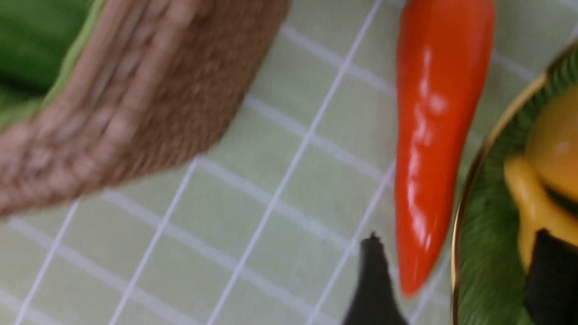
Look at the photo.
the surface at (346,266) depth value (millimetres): 227
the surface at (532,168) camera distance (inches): 8
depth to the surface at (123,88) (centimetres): 10
